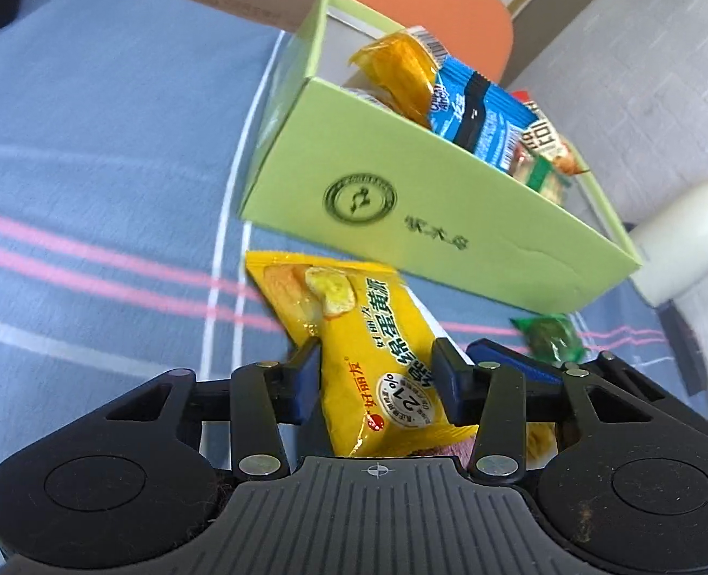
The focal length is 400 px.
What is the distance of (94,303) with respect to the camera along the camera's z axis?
14.2 centimetres

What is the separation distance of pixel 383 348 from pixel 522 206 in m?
0.108

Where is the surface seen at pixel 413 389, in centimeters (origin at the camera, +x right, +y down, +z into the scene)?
(2.2, 3.8, 14.6)

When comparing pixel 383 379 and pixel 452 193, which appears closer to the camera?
pixel 383 379

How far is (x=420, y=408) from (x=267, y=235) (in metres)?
0.120

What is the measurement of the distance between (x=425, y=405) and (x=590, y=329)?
29.1cm

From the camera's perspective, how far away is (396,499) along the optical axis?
56 millimetres

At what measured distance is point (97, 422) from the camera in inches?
2.71

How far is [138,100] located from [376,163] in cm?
15.8

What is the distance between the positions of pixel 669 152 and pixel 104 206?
866mm

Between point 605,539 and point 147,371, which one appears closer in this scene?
point 605,539

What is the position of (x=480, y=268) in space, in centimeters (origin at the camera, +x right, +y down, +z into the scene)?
(7.8, -1.1, 24.2)

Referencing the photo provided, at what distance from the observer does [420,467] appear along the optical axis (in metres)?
0.063

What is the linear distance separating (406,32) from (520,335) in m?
0.228

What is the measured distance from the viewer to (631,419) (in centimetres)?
7.2

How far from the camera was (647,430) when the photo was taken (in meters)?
0.061

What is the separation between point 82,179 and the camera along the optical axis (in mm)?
161

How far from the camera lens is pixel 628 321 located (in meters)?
0.423

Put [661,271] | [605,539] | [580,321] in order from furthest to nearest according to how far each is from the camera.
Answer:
1. [661,271]
2. [580,321]
3. [605,539]

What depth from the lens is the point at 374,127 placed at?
0.159 meters

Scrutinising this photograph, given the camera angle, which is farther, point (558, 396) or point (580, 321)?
point (580, 321)

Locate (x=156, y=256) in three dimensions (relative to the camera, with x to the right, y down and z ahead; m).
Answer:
(-0.090, -0.012, 0.168)

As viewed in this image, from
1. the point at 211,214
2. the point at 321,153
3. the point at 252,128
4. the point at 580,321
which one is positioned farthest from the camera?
the point at 580,321
